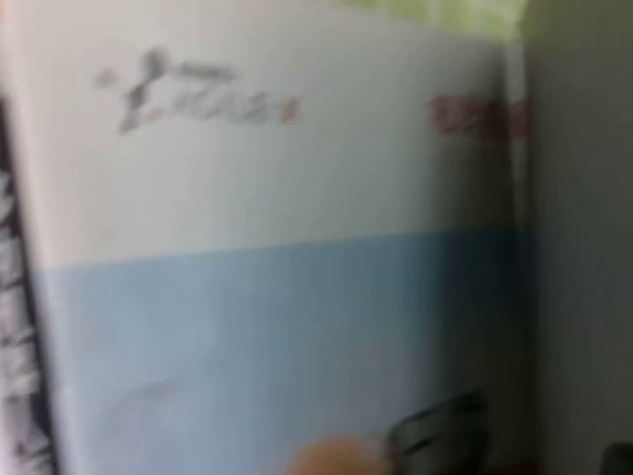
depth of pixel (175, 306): 16.0 cm
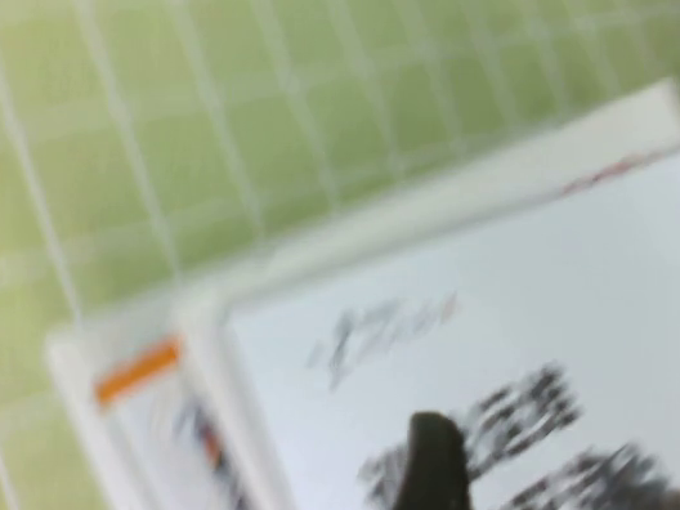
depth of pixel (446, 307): 23.3 cm
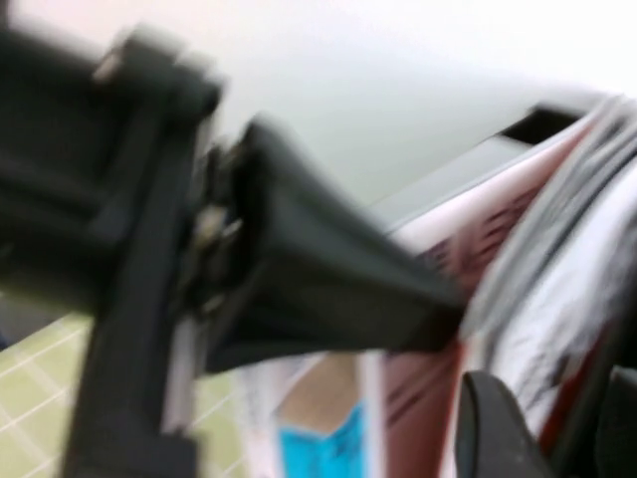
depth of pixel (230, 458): 42.3 cm
